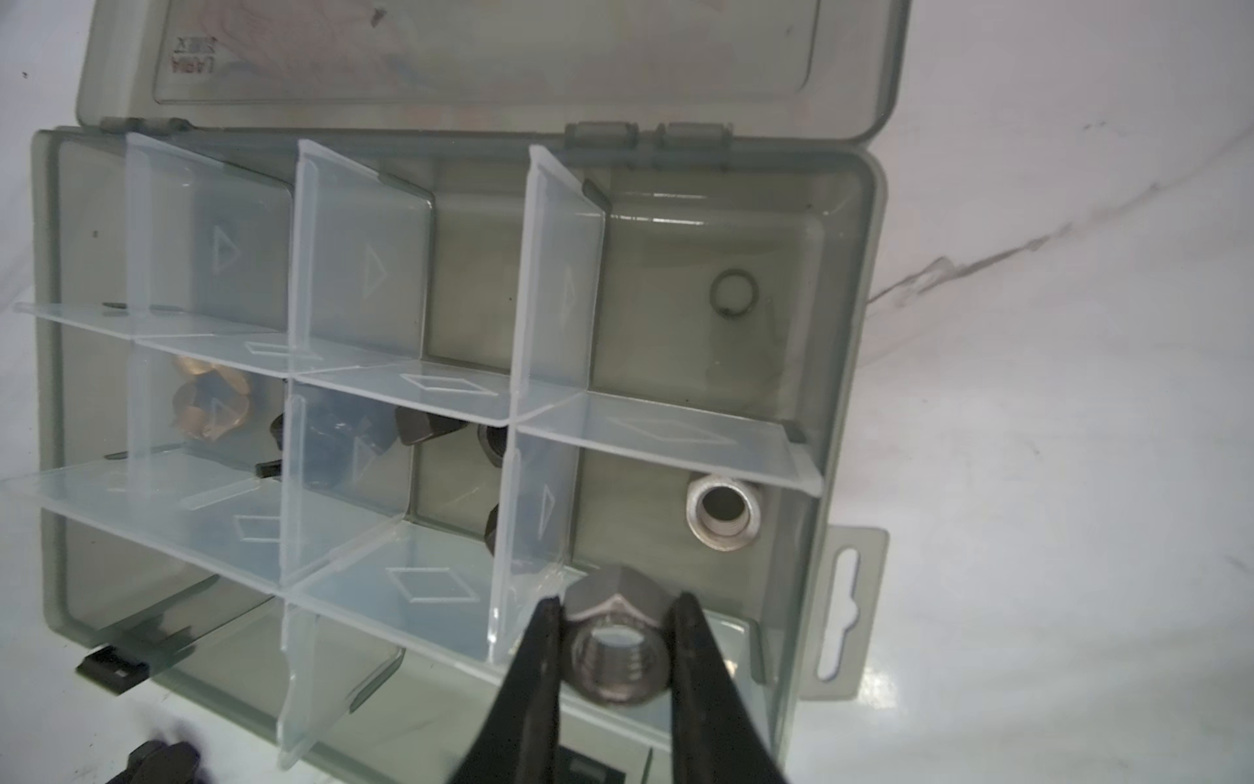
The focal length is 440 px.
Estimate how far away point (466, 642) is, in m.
0.12
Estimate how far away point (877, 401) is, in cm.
13.9
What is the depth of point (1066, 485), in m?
0.13
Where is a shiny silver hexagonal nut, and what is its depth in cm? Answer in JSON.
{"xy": [616, 608], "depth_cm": 8.8}
